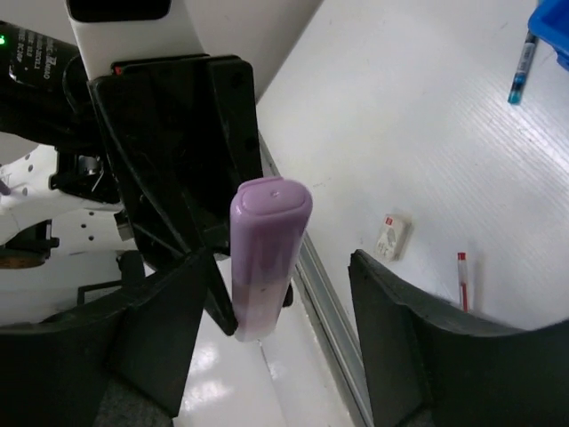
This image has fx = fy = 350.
The vector from the surface at <526, 149> to the surface at <67, 135> has a length of 40.5cm.
The vector from the surface at <120, 36> to the surface at <237, 198> has a length of 11.8cm.
The vector from the surface at <422, 132> to the surface at <516, 193> has a length of 13.5cm.
Of the surface at <120, 36> and the surface at <526, 149>, the one with the larger depth is the surface at <526, 149>.
Relative to the camera, the surface at <516, 193> sits at a depth of 35.6cm.
The camera sees the surface at <67, 135> at a depth of 21.8cm.
The surface at <237, 198> sits 9.6cm from the camera.
The distance from the camera to the surface at <100, 250> is 49.0cm.
